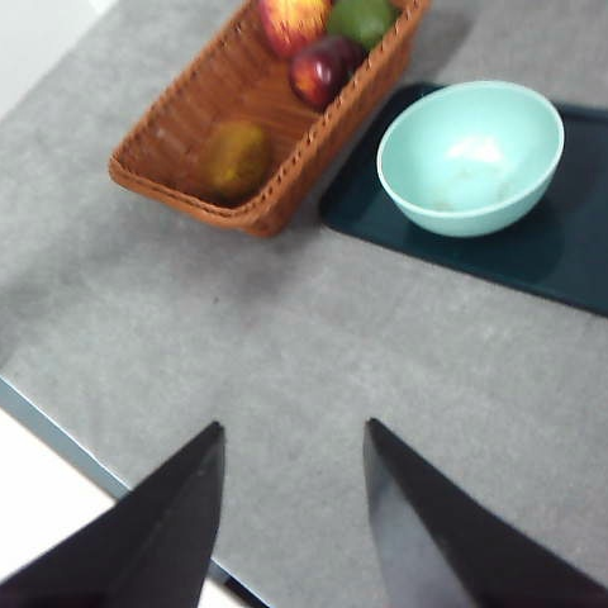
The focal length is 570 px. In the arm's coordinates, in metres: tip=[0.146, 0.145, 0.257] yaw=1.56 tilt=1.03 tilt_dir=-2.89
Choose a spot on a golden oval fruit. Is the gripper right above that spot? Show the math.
Golden oval fruit: pixel (233, 157)
Going straight down, the gripper lands at: (468, 597)
Gap right in the picture ≈ -0.128 m
Gap up in the picture ≈ 0.330 m
Picture right, in the arm's axes = (cos(yaw), sin(yaw)) = (cos(1.56), sin(1.56)) = (0.011, 1.000)
Picture up, in the arm's axes = (-sin(yaw), cos(yaw)) = (-1.000, 0.011)
Move = gap right × picture right + gap up × picture up = -0.128 × (0.011, 1.000) + 0.330 × (-1.000, 0.011) = (-0.331, -0.124) m
New position = tip + move = (0.146, 0.145) + (-0.331, -0.124) = (-0.185, 0.021) m
Distance to move = √((-0.331)² + (-0.124)²) = 0.353 m
Lined up (within 0.02 m)? 0.353 ≥ 0.02, so no
